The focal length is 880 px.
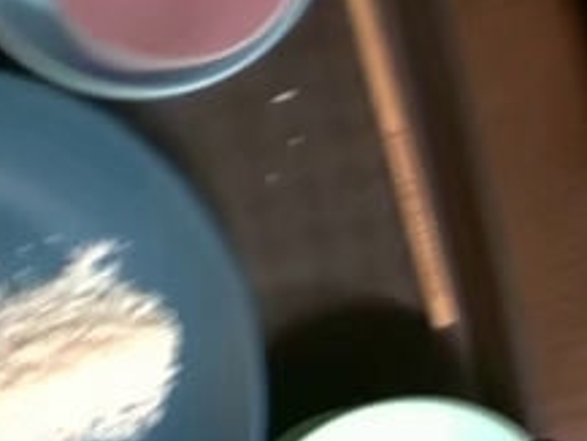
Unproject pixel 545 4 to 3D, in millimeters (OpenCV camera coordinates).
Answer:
(92, -82, 356)

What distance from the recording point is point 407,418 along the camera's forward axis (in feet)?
0.964

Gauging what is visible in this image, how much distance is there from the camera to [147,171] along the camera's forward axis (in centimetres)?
26.8

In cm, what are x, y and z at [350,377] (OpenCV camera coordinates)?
(1.8, 5.6, 33.2)

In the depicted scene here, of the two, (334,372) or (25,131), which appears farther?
(334,372)

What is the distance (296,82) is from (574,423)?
164mm

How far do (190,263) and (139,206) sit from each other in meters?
0.024

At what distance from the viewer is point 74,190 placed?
0.941 ft

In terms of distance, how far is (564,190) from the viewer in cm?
35.7

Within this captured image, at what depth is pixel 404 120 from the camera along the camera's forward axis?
1.100 feet

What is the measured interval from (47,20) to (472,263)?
178mm

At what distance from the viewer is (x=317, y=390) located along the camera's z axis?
329 mm

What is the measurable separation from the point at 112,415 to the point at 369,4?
17.4 cm

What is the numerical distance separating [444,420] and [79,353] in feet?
0.393

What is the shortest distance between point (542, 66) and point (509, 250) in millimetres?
71

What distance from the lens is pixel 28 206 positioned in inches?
11.49

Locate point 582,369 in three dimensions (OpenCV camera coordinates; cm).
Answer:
(10.4, 5.5, 35.9)

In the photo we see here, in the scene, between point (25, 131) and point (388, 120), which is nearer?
point (25, 131)

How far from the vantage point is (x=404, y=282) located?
338 millimetres

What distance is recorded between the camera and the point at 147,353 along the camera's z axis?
0.300 m
